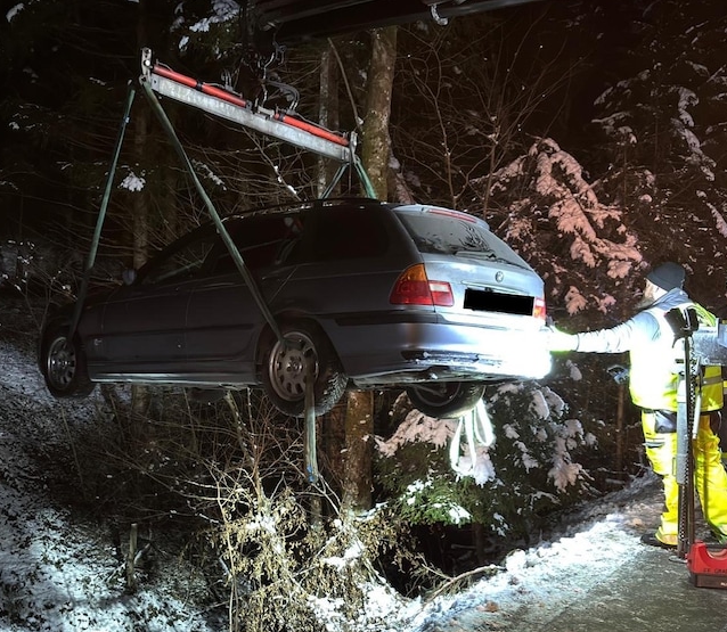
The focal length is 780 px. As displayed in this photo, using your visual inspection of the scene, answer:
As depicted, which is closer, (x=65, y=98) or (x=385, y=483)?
(x=385, y=483)

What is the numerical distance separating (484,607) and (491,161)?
843 centimetres

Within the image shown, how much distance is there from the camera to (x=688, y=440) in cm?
571

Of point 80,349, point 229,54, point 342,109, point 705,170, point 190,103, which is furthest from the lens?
point 705,170

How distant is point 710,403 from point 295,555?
22.2 ft

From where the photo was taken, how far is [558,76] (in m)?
14.9

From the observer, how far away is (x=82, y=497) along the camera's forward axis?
13339mm

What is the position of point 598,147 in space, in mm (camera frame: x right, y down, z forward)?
(5282, -3790, 17801)

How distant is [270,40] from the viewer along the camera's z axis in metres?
4.85

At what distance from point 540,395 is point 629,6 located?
51.5ft

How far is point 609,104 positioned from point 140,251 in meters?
12.9

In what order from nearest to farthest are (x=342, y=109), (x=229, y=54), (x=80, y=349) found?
(x=80, y=349) → (x=229, y=54) → (x=342, y=109)

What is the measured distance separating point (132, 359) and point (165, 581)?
800 cm

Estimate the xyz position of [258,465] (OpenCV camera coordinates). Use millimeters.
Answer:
(-1291, 1826, 9452)

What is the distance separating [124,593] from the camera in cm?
1194

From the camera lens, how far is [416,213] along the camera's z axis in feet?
15.3

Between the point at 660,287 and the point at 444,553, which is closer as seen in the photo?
the point at 660,287

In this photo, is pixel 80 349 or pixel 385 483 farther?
pixel 385 483

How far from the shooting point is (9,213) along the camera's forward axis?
2017 cm

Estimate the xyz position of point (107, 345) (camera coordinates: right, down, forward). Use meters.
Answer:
(-1.93, 0.22, 5.80)

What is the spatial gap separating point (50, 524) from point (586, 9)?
1805 cm

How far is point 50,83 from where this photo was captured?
1467 cm

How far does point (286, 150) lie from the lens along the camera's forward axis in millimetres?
12425
